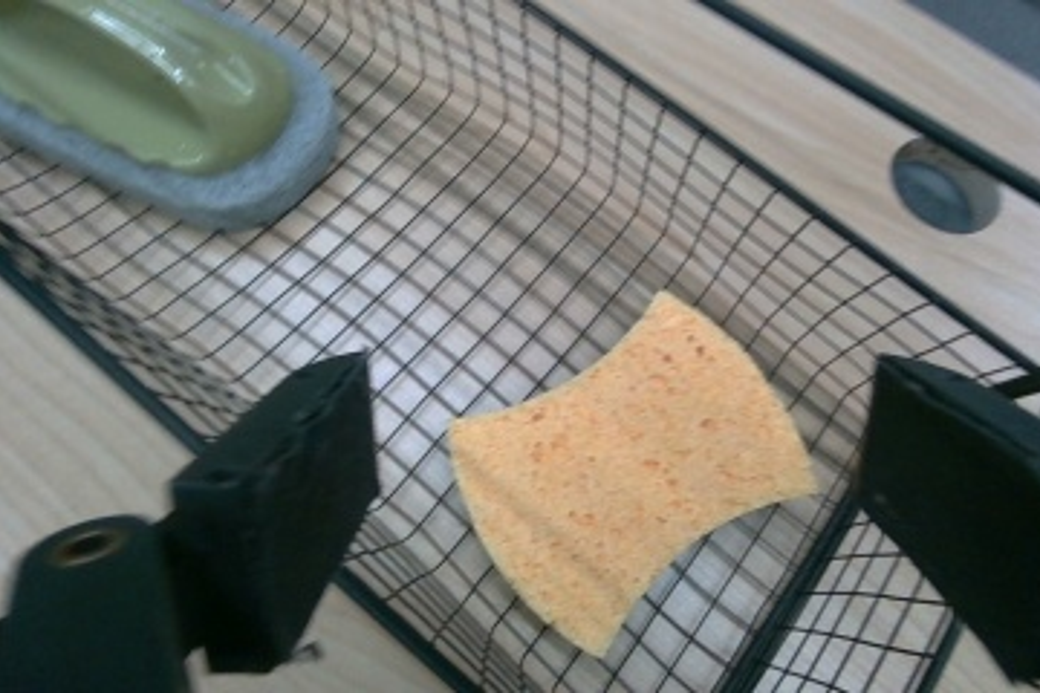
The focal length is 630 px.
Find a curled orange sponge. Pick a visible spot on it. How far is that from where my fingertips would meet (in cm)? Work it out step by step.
Where the fingertips would meet: at (611, 394), depth ~ 11.2 cm
Curled orange sponge: at (631, 472), depth ~ 18.5 cm
Ahead = object depth - fingertip depth = 18.5 - 11.2 = 7.3 cm
Right of the fingertips ~ 1.2 cm
Down from the fingertips ~ 2.8 cm
Straight-line distance = sqrt(ahead**2 + right**2 + down**2) = sqrt(7.3**2 + 1.2**2 + 2.8**2) = 7.9 cm
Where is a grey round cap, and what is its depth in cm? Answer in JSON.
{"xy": [946, 180], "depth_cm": 27.5}
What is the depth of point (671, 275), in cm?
23.8
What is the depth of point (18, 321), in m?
0.21
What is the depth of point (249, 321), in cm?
21.8
